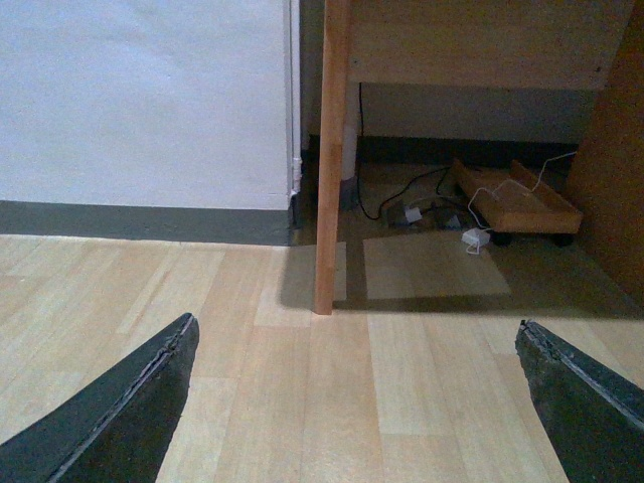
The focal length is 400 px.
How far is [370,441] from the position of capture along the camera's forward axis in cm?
64.0

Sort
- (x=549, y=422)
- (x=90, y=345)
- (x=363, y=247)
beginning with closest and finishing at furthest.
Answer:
(x=549, y=422)
(x=90, y=345)
(x=363, y=247)

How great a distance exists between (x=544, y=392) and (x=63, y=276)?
3.725 feet

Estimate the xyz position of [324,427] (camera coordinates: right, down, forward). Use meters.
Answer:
(0.005, 0.298, 0.662)

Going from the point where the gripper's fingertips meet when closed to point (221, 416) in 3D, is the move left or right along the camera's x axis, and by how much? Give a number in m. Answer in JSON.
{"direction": "left", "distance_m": 0.178}

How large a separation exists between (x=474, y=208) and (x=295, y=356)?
2.862 feet

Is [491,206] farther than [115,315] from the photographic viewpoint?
Yes

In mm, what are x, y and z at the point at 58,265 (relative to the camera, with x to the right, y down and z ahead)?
(-679, 47, 1030)

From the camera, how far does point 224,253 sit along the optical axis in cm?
109.4

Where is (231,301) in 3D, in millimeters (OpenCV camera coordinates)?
(-207, 126, 929)

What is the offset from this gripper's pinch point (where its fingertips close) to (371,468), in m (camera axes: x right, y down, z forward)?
(0.067, 0.313, 0.501)

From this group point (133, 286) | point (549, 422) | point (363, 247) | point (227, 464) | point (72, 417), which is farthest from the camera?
point (363, 247)

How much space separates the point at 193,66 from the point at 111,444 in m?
0.949

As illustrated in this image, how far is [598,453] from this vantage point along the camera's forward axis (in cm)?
7.5

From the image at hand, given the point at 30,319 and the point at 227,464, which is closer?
the point at 227,464

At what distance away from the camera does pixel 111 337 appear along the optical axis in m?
0.824

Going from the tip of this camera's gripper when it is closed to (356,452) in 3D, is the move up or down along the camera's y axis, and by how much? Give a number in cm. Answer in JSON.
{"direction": "down", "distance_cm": 30.0}

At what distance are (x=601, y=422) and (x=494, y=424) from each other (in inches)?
27.24

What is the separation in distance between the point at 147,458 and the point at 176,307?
2.891 ft

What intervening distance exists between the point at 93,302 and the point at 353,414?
25.18 inches

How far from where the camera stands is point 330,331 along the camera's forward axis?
2.806 feet

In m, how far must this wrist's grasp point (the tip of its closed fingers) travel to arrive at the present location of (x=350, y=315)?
0.811

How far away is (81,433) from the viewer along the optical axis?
63mm

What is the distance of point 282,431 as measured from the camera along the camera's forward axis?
0.655 meters

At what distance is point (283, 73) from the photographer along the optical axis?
2.921 ft

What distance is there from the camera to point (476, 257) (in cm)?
111.7

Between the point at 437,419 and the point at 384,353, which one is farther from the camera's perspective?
the point at 384,353
